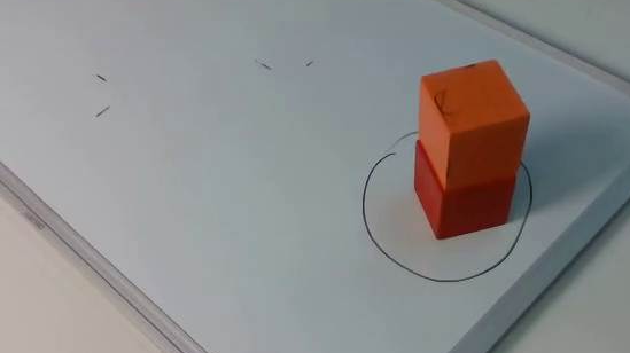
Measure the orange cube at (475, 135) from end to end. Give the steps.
True size ≈ 7.2 cm
Edge pixels: (464, 67), (484, 184)
Apparent size = sqrt((484 - 464)^2 + (184 - 67)^2) = 119 px
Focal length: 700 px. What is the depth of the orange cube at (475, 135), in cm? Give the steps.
Distance = focal length * true size / apparent size = 700 * 7.2 / 119 = 42.4 cm
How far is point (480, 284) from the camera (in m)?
0.458
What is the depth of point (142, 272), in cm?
47.3
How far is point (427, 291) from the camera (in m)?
0.456
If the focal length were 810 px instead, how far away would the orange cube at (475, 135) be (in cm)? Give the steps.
Distance = focal length * true size / apparent size = 810 * 7.2 / 119 = 49.0 cm
